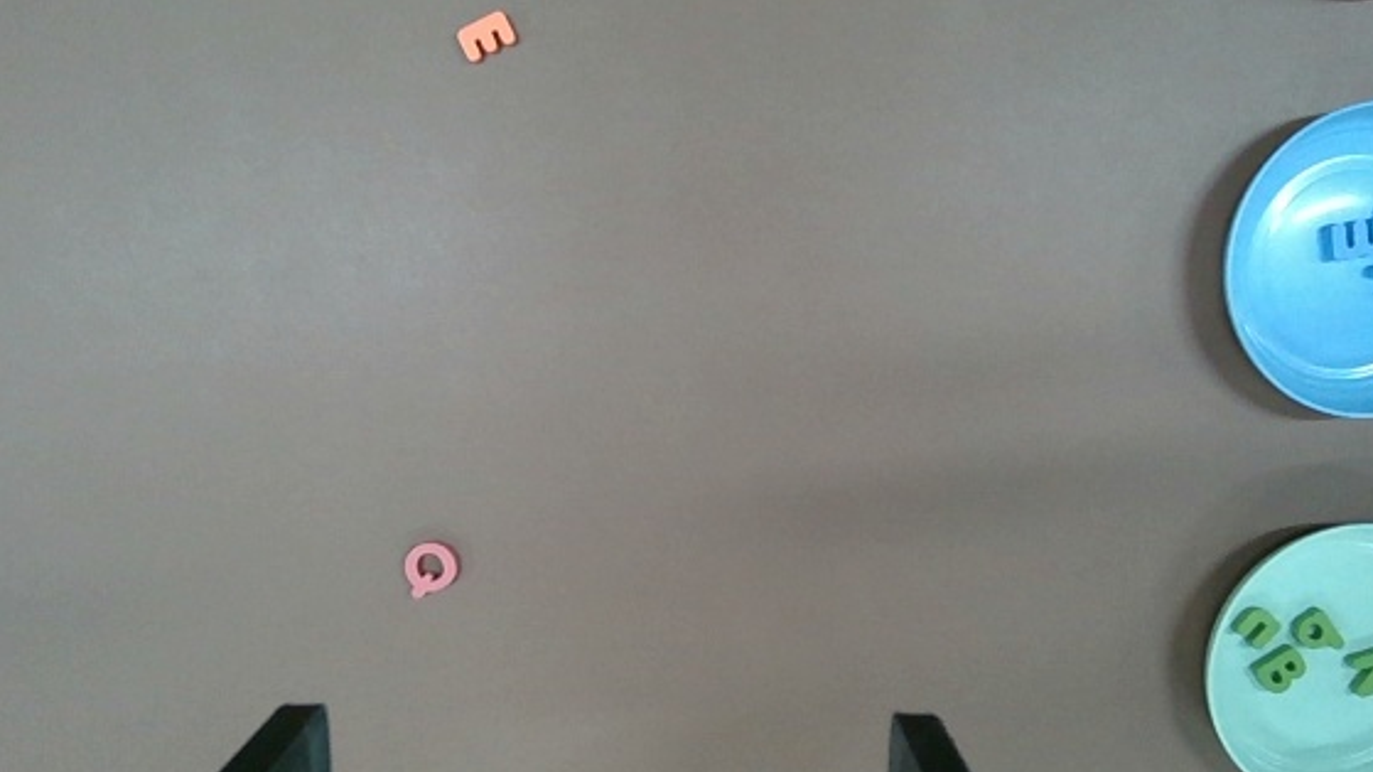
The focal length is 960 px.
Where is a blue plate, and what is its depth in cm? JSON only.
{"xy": [1337, 252], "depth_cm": 60.8}
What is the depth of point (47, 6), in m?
0.567
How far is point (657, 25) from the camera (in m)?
0.583
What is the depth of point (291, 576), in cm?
61.5
